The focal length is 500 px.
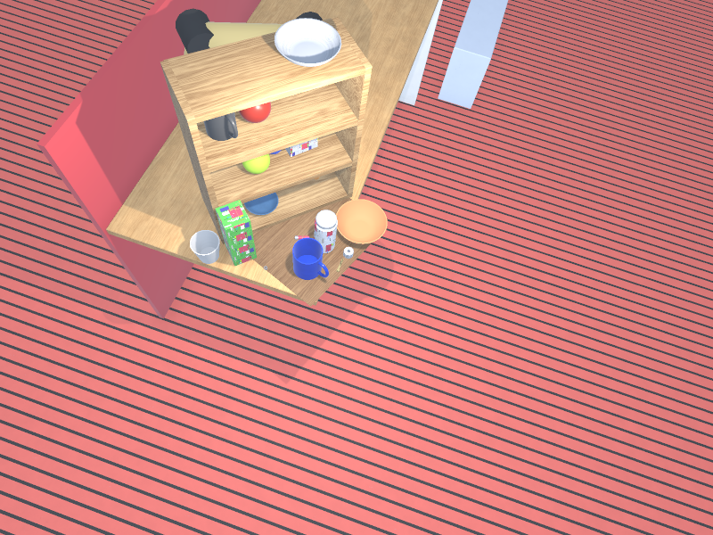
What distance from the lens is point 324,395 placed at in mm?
2058

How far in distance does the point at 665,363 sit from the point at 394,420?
1289mm

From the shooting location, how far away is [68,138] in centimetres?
121.8

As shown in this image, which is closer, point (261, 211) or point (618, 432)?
point (261, 211)

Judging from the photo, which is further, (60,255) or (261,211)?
(60,255)

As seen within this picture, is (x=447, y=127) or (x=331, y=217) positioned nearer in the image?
(x=331, y=217)

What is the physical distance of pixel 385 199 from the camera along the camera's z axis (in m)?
2.531

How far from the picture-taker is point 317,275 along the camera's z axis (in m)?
1.491

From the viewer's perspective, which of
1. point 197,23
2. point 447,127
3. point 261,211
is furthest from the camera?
point 447,127

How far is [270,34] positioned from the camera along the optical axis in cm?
118.0

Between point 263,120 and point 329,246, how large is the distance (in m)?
0.416

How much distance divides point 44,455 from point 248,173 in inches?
53.92

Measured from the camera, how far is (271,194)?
1.572 m

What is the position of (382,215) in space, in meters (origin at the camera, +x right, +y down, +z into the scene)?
(0.082, -0.163, 1.561)

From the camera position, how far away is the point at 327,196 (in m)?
1.605

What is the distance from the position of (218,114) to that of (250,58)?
0.569 feet

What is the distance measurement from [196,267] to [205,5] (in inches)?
42.82

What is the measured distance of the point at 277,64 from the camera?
1.137m

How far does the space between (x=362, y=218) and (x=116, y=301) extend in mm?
1233

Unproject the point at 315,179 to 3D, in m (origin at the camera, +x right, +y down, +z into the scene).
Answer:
(-0.136, -0.288, 1.630)

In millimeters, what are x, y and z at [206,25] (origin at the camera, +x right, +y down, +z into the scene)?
(-408, -657, 1352)

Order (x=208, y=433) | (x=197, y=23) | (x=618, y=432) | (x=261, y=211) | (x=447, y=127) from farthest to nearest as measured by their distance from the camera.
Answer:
(x=447, y=127) > (x=618, y=432) > (x=208, y=433) > (x=261, y=211) > (x=197, y=23)

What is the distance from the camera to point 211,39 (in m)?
1.353
